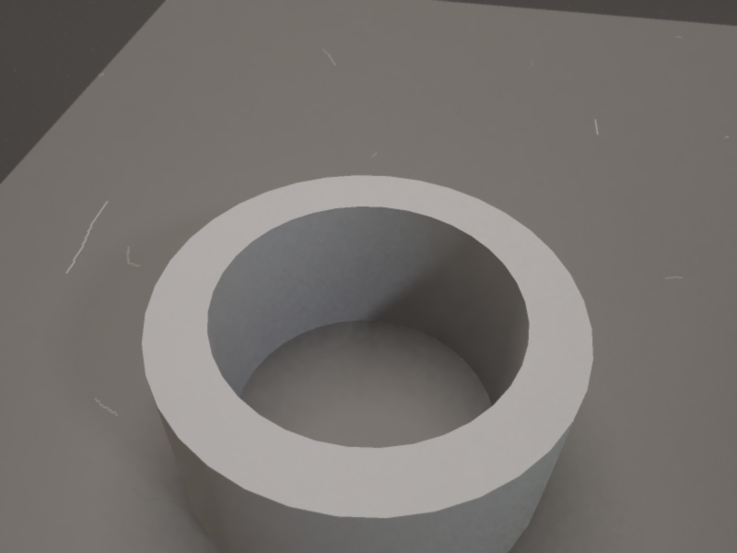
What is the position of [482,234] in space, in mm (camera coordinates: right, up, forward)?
(31, 11, 179)

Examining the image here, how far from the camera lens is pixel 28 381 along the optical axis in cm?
20.0

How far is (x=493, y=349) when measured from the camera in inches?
7.45

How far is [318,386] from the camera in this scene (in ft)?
0.659

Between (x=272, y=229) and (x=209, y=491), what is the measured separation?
0.230 feet

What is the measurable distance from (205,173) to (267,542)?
173mm

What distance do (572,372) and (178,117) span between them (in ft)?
0.742

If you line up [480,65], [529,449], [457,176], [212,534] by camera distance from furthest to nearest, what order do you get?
[480,65], [457,176], [212,534], [529,449]

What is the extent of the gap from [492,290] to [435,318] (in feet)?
0.107

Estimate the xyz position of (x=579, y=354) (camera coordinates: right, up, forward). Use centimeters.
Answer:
(4.8, -1.8, 15.1)

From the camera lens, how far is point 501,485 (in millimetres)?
127

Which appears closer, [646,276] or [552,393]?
[552,393]

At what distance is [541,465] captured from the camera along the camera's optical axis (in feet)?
0.445

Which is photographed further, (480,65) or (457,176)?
(480,65)

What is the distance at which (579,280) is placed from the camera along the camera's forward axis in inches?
9.28

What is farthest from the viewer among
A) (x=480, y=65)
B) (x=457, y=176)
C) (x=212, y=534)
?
(x=480, y=65)

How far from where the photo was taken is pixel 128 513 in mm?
172

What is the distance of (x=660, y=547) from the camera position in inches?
6.64

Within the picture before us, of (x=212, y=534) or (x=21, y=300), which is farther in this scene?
(x=21, y=300)

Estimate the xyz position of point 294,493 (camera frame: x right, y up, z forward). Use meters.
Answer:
(-0.014, -0.041, 0.125)

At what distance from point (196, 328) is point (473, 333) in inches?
3.30

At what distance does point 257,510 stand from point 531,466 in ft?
0.178

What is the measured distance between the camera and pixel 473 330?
0.647ft
